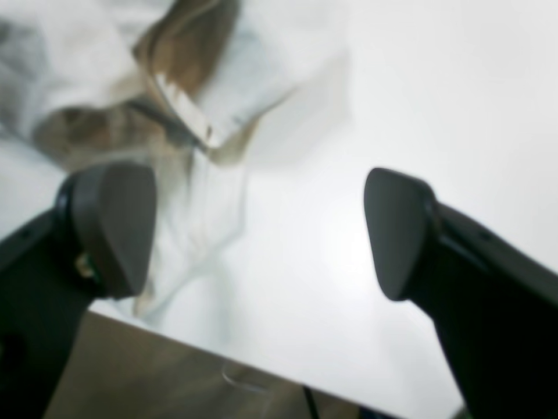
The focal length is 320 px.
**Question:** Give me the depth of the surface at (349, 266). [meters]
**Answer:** 0.194 m

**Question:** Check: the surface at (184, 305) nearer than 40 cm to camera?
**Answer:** yes

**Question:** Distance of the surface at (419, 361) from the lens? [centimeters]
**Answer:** 22.7 cm

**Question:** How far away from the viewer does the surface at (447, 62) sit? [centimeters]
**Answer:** 16.5 cm

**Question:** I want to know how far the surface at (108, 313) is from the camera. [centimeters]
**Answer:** 17.7 cm

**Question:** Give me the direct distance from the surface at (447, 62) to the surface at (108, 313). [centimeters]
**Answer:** 22.6 cm

